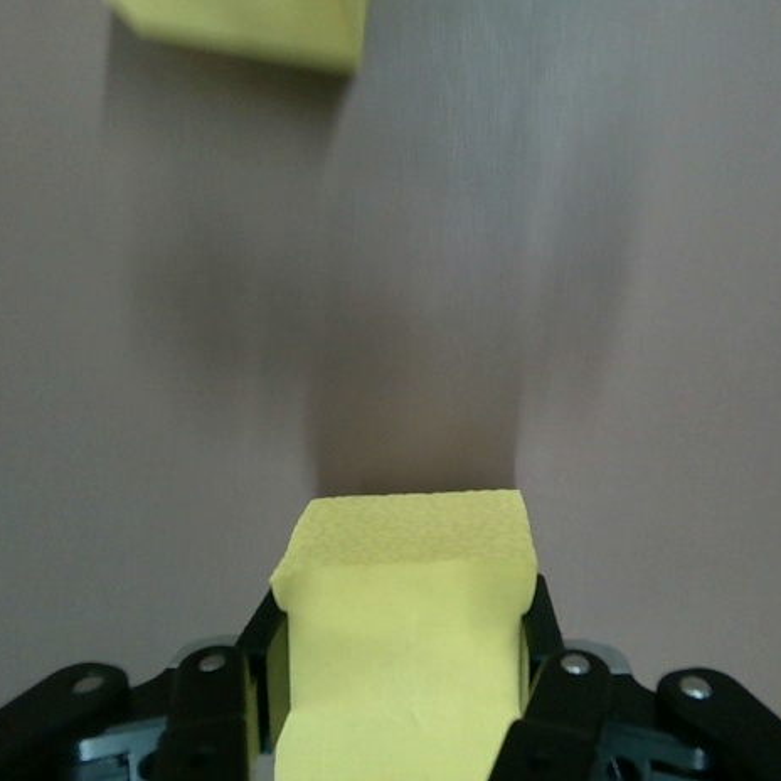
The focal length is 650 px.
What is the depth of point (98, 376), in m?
0.19
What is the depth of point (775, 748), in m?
0.09
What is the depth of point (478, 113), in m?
0.19
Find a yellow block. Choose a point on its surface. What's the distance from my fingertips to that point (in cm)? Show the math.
Where the fingertips would meet: pixel (410, 630), depth ≈ 16.4 cm
Yellow block: pixel (403, 591), depth ≈ 12.8 cm
Ahead = object depth - fingertip depth = 12.8 - 16.4 = -3.6 cm
Right of the fingertips ≈ 0.1 cm
Down from the fingertips ≈ -2.2 cm
Straight-line distance = √(ahead² + right² + down²) = √((-3.6)² + 0.1² + (-2.2)²) = 4.2 cm
